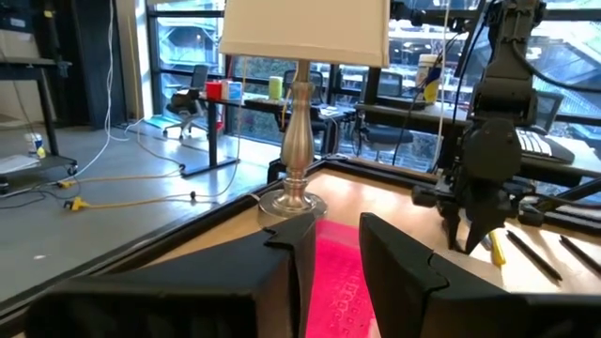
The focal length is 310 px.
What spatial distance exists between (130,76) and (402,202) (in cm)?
472.5

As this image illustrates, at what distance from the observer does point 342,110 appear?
2.538 m

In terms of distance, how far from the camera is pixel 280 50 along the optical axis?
1.334ft

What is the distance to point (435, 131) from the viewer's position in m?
1.068

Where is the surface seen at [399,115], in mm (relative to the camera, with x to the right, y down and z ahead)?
(356, -208, 1123)

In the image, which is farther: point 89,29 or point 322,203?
point 89,29

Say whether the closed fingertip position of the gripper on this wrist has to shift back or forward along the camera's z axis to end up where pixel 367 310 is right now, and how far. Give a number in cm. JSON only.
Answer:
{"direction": "forward", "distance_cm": 25.4}

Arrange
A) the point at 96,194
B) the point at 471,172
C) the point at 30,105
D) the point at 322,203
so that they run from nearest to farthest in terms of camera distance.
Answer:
the point at 471,172
the point at 322,203
the point at 96,194
the point at 30,105

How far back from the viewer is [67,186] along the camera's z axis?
2.607 metres

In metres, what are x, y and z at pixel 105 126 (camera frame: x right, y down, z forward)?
(-2.738, -0.637, 4.177)

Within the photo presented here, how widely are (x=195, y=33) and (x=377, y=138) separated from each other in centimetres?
318.3

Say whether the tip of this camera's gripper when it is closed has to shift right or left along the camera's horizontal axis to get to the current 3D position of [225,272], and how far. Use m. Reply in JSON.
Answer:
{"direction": "left", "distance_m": 0.024}

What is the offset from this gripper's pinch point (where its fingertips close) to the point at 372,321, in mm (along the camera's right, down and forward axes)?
(70, 153, 239)

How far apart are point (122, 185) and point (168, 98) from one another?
222.6 cm

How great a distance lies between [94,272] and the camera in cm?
35.7

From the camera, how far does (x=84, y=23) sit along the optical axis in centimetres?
369.4

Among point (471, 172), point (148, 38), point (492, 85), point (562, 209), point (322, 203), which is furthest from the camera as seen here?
point (148, 38)

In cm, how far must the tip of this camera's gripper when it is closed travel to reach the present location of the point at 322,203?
45.6

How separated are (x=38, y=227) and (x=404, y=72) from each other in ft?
11.755

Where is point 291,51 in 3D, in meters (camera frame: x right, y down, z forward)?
(-0.015, -0.161, 0.403)

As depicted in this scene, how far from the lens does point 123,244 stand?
1.926 meters

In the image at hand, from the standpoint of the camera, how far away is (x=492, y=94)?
0.427m

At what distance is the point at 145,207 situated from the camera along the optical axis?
7.859ft

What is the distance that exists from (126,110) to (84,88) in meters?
0.637

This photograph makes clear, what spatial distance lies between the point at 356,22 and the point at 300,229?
378 millimetres

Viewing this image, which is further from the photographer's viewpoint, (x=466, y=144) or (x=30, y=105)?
(x=30, y=105)

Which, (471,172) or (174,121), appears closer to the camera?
(471,172)
